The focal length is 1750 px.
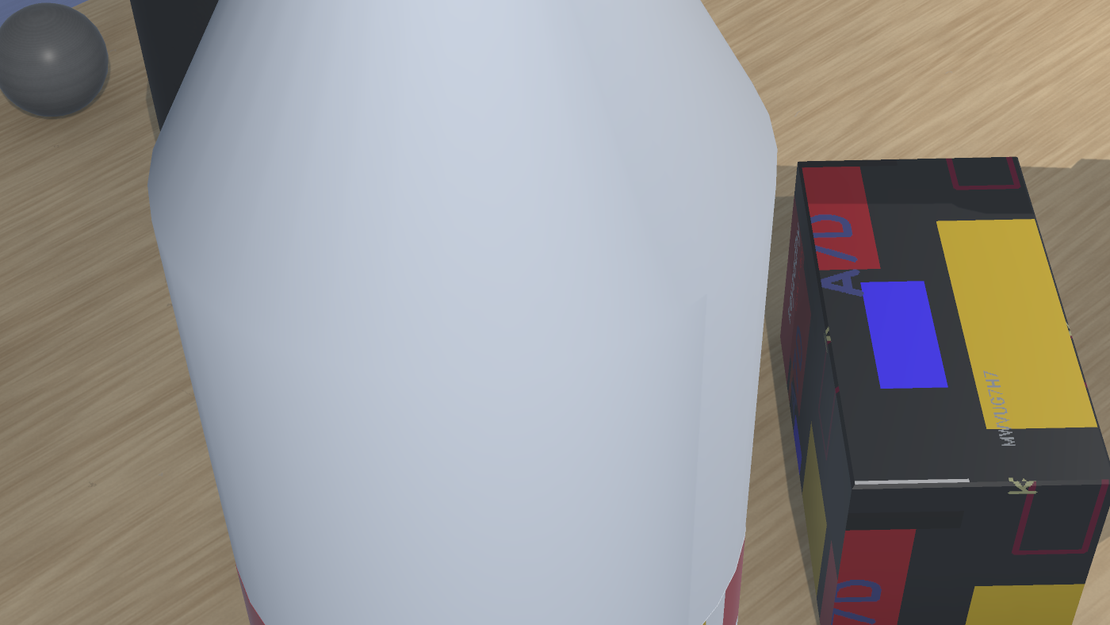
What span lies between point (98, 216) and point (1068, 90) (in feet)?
1.123

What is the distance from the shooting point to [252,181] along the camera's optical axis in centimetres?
21.7

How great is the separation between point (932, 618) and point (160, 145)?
272mm

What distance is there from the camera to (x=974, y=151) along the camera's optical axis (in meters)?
0.604

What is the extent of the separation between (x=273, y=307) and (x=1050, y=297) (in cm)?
28.3

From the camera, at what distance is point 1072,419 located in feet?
1.382

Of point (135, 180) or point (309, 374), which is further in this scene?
point (135, 180)

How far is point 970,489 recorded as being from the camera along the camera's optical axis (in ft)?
1.342

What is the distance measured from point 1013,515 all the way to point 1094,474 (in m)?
0.021

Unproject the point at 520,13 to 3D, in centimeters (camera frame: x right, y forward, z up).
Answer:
(-0.4, 20.4, 3.5)

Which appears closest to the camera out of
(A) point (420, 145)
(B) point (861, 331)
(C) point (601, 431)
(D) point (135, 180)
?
(A) point (420, 145)

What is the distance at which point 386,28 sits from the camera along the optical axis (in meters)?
0.204

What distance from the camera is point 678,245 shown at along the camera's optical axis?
0.726 ft

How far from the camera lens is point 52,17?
60.4cm

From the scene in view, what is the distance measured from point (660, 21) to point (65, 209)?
415 millimetres

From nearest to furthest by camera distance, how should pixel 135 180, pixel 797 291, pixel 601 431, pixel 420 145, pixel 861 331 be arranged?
pixel 420 145 < pixel 601 431 < pixel 861 331 < pixel 797 291 < pixel 135 180

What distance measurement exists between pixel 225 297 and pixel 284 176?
0.064ft

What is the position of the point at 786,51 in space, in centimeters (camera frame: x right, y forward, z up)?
(8.6, 64.7, 9.6)

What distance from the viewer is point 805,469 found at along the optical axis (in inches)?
19.30

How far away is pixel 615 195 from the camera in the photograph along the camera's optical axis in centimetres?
21.5

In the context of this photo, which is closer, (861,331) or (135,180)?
(861,331)

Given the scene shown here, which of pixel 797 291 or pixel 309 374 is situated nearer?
pixel 309 374

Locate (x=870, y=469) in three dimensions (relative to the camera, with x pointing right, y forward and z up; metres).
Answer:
(0.074, 0.412, -0.037)
